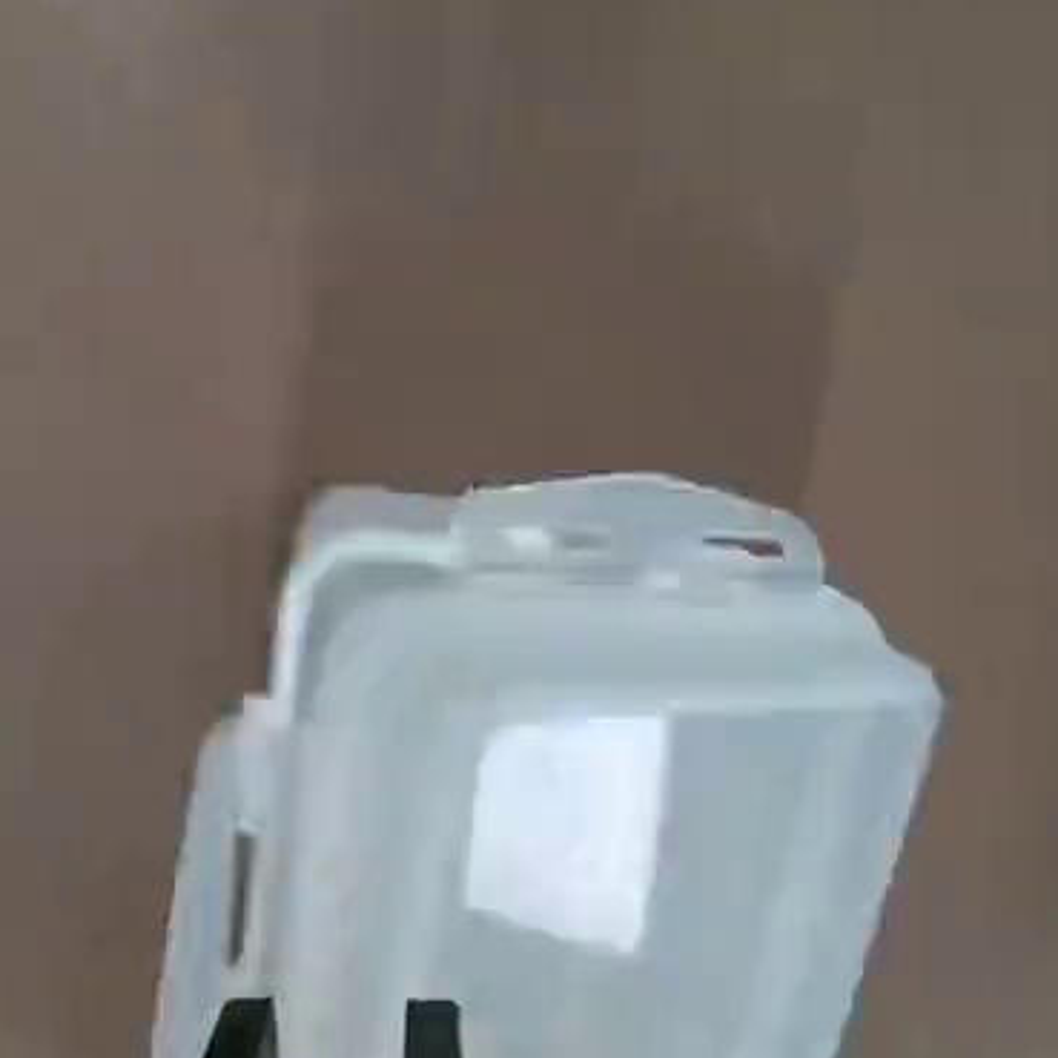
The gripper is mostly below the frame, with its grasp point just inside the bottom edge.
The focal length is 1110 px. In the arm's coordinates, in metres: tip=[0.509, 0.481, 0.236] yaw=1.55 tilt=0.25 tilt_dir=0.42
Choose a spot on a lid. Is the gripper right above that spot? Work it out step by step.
Lid: at (572, 775)
Where the gripper would land: (325, 788)
Offset right in the picture ≈ 0.086 m
Offset up in the picture ≈ -0.061 m
Picture right, in the arm's axes = (cos(yaw), sin(yaw)) = (cos(1.55), sin(1.55)) = (0.021, 1.000)
Picture up, in the arm's axes = (-sin(yaw), cos(yaw)) = (-1.000, 0.021)
Move = offset right × picture right + offset up × picture up = 0.086 × (0.021, 1.000) + (-0.061) × (-1.000, 0.021) = (0.063, 0.085) m
New position = tip + move = (0.509, 0.481) + (0.063, 0.085) = (0.572, 0.566) m
Length of the move = √(0.063² + 0.085²) = 0.106 m
Lined up (within 0.02 m)? 0.106 ≥ 0.02, so no
